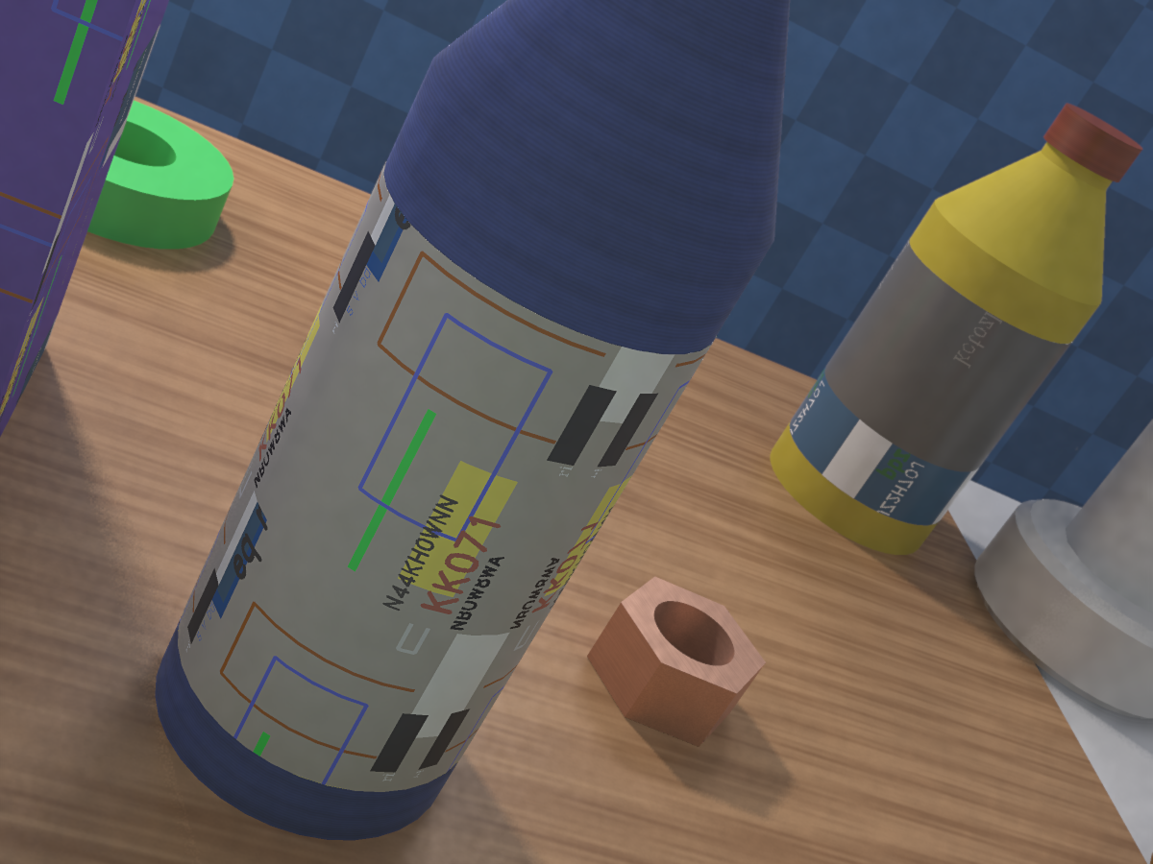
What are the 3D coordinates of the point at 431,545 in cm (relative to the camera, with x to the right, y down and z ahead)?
(-2.6, 2.0, 25.1)

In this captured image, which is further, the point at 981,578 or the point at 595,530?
the point at 981,578

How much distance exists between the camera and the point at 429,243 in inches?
9.17

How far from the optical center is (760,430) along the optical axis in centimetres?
56.9

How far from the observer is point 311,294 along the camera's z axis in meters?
0.483

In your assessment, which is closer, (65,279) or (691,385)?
(65,279)

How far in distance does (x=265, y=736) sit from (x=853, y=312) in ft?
2.292

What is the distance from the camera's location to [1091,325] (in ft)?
3.038

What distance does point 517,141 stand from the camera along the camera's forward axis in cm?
22.2

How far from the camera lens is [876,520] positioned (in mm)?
520

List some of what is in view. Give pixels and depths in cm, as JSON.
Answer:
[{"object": "bottle", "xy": [956, 340], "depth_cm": 48.7}]

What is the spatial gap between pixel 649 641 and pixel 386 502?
0.440ft

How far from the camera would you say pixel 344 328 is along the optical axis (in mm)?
249

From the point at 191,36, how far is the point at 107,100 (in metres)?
0.580

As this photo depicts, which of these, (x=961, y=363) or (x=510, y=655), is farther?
(x=961, y=363)

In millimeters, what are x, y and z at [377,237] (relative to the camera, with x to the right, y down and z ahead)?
(-34, -34, 243)

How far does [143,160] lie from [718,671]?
0.887ft

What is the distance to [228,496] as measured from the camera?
1.204 ft
